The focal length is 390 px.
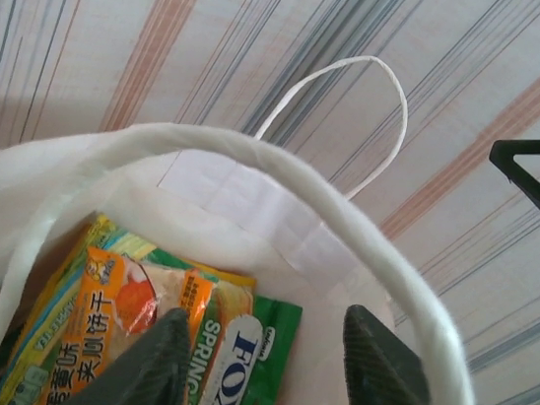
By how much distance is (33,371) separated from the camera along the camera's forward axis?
202 mm

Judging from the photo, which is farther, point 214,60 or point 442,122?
point 442,122

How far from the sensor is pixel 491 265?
0.537 meters

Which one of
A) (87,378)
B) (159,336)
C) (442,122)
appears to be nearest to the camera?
(159,336)

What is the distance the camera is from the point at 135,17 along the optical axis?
305mm

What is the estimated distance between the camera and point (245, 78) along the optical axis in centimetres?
50.2

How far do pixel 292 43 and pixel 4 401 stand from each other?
0.484 meters

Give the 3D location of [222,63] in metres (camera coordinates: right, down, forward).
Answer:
(-0.056, -0.161, 0.441)

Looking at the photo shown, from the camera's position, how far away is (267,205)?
0.271 meters

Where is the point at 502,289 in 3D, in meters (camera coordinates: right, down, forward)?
(0.320, 0.120, 0.537)

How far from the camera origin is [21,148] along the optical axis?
0.146 metres

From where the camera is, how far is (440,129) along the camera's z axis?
0.528 metres

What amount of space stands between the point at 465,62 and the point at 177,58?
14.46 inches

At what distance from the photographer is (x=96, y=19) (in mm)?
281

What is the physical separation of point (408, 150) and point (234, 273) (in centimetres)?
37.3

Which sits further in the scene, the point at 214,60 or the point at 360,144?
the point at 360,144

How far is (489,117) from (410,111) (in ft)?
0.323

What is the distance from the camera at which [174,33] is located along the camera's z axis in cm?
35.0

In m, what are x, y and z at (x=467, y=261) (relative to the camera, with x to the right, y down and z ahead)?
(0.280, 0.084, 0.550)

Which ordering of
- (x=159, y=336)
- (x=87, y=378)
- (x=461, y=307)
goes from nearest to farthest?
(x=159, y=336) → (x=87, y=378) → (x=461, y=307)

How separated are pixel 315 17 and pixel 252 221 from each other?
35.7cm

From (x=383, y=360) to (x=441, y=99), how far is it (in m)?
0.523

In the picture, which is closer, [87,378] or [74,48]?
[87,378]
